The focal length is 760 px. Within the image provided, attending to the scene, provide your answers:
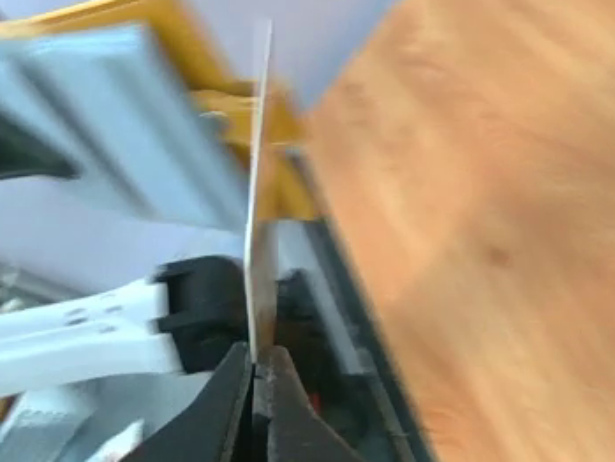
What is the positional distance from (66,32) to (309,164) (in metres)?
0.546

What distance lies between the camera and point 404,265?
1.989 ft

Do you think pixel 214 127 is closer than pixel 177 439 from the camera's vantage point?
No

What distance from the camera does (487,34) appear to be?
2.083ft

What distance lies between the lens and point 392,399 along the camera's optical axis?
0.567 metres

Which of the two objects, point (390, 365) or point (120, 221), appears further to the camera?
point (120, 221)

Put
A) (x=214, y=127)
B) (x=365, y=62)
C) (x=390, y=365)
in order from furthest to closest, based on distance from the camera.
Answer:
(x=365, y=62) → (x=390, y=365) → (x=214, y=127)

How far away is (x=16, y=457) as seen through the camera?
3.265ft

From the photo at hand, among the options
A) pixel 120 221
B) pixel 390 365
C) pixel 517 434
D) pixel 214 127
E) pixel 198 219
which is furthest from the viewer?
pixel 120 221

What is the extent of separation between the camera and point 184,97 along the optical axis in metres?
0.230

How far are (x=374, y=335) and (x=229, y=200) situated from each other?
36.4cm

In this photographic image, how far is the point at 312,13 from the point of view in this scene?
0.796 m

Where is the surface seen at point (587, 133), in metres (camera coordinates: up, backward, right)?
(0.065, -0.515, 0.188)

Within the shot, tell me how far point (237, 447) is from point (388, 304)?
0.518m

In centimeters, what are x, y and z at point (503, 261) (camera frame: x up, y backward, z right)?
(-2.2, -52.9, 13.6)

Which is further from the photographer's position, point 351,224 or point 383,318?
point 351,224

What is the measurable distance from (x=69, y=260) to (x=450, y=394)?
550 mm

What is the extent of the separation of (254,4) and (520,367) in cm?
47.1

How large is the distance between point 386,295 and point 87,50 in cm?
41.6

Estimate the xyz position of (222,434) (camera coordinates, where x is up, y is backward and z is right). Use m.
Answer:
(-0.026, -0.095, -0.011)

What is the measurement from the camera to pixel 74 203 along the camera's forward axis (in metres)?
0.863

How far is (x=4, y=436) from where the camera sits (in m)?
0.969

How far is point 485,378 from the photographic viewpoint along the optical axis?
19.82 inches
